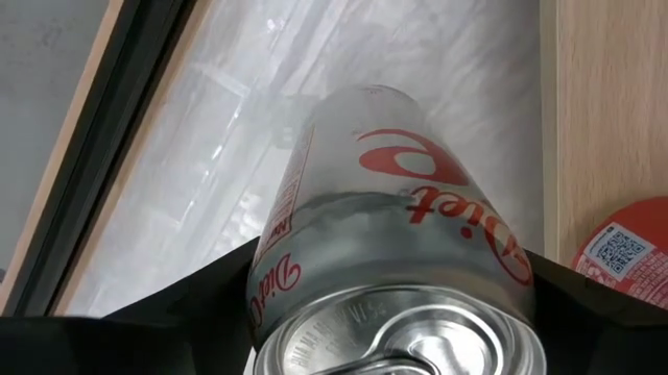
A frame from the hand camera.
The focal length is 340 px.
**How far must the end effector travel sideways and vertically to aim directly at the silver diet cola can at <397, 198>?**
Jog 0.2 centimeters to the right and 3.0 centimeters up.

